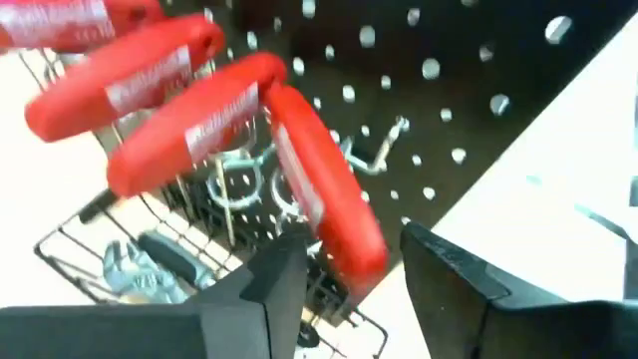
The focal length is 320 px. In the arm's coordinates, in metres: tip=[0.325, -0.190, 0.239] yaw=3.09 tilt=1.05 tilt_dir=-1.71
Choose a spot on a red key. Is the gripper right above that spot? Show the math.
Red key: at (322, 180)
Going straight down, the gripper lands at: (356, 234)
Error right in the picture ≈ -0.014 m
Error up in the picture ≈ 0.005 m
Picture right, in the arm's axes = (cos(yaw), sin(yaw)) = (cos(3.09), sin(3.09)) = (-0.999, 0.052)
Picture up, in the arm's axes = (-sin(yaw), cos(yaw)) = (-0.052, -0.999)
Move = error right × picture right + error up × picture up = -0.014 × (-0.999, 0.052) + 0.005 × (-0.052, -0.999) = (0.014, -0.006) m
New position = tip + move = (0.325, -0.190) + (0.014, -0.006) = (0.339, -0.196) m
Length of the move = √(0.014² + (-0.006)²) = 0.015 m
Lined up (within 0.02 m)? 0.015 < 0.02, so yes
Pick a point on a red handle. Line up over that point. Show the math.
Red handle: at (132, 73)
Going straight down, the gripper lands at: (356, 234)
Error right in the picture ≈ -0.085 m
Error up in the picture ≈ 0.048 m
Picture right, in the arm's axes = (cos(yaw), sin(yaw)) = (cos(3.09), sin(3.09)) = (-0.999, 0.052)
Picture up, in the arm's axes = (-sin(yaw), cos(yaw)) = (-0.052, -0.999)
Move = error right × picture right + error up × picture up = -0.085 × (-0.999, 0.052) + 0.048 × (-0.052, -0.999) = (0.082, -0.052) m
New position = tip + move = (0.325, -0.190) + (0.082, -0.052) = (0.407, -0.242) m
Length of the move = √(0.082² + (-0.052)²) = 0.097 m
Lined up already (within 0.02 m)? 0.097 ≥ 0.02, so no
